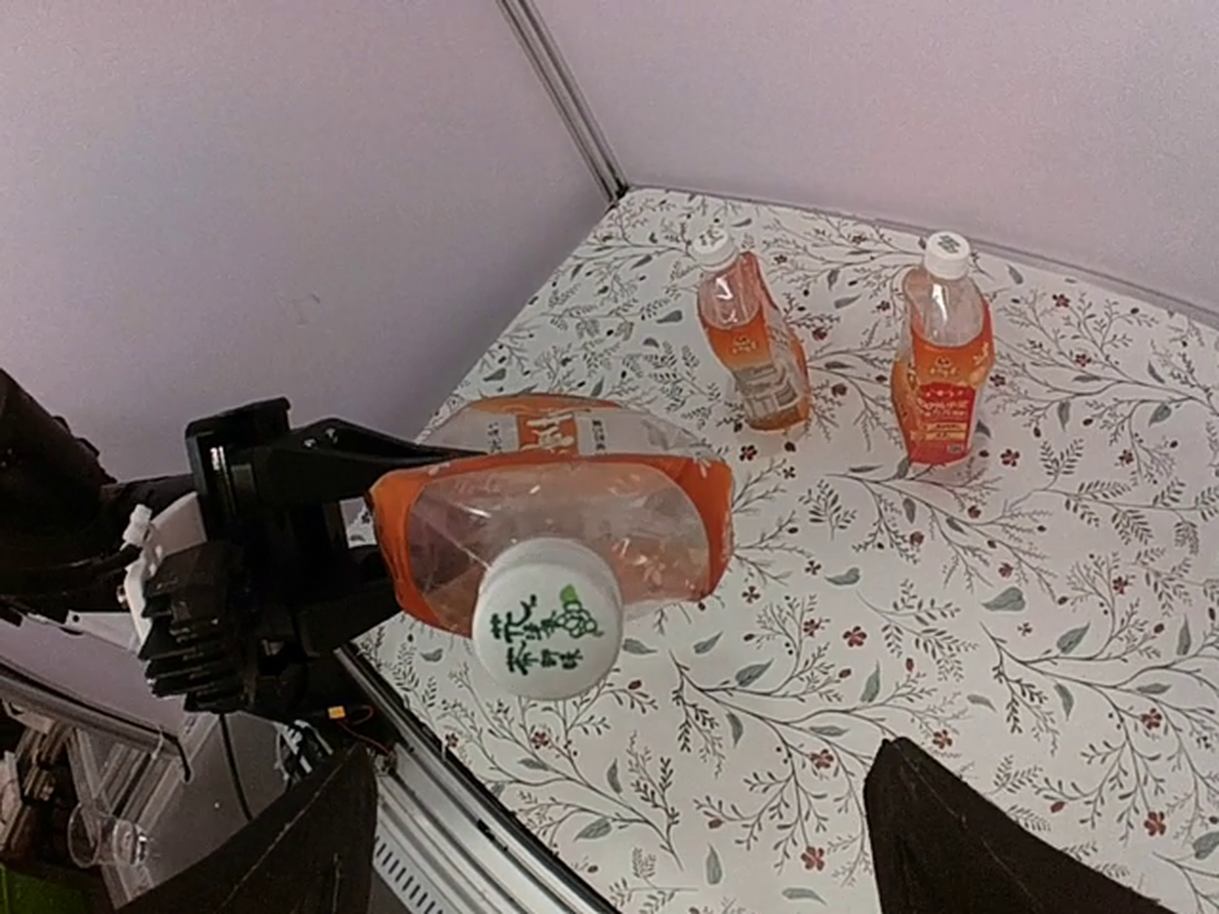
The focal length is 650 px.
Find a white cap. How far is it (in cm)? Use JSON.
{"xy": [547, 614], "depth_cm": 11.8}
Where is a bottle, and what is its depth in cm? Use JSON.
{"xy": [751, 337], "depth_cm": 47.3}
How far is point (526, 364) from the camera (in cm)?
77.4
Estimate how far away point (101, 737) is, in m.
0.576
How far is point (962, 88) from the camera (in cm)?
47.4
